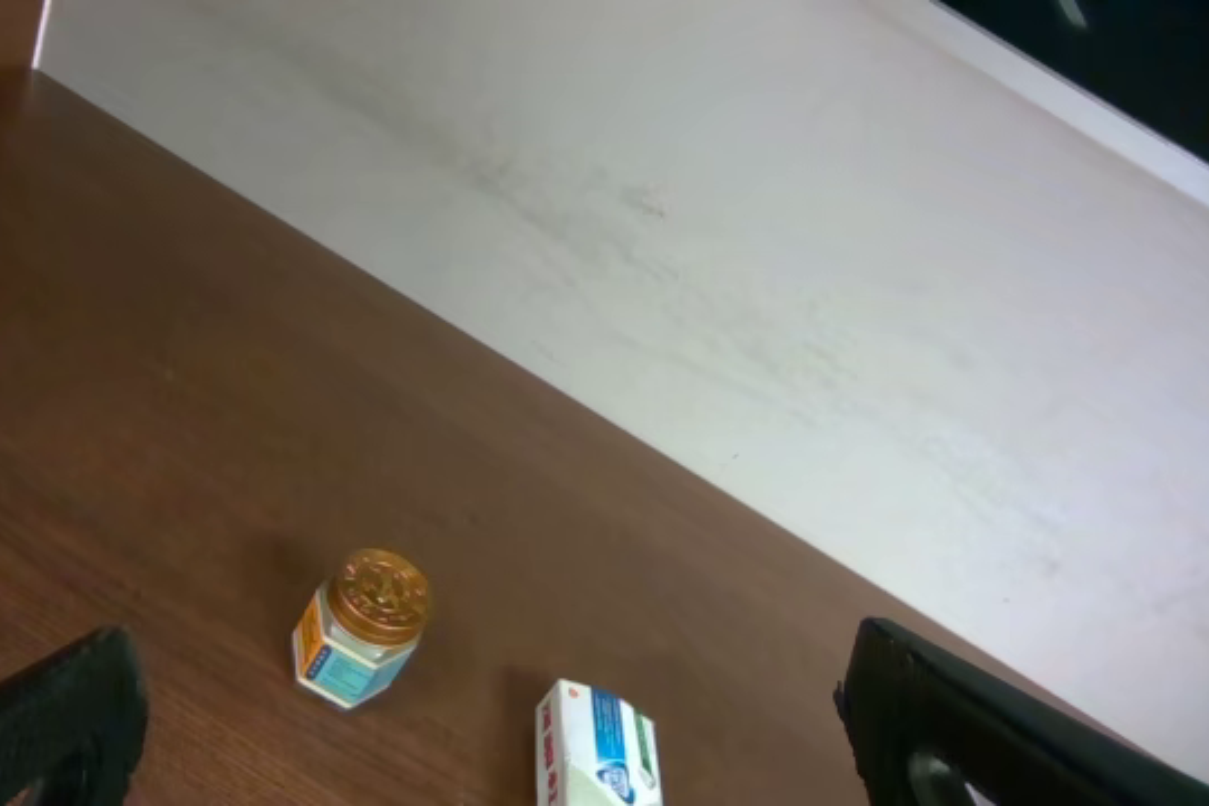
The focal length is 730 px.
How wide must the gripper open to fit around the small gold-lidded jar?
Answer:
0.043 metres
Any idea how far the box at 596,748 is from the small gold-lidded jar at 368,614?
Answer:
0.111 metres
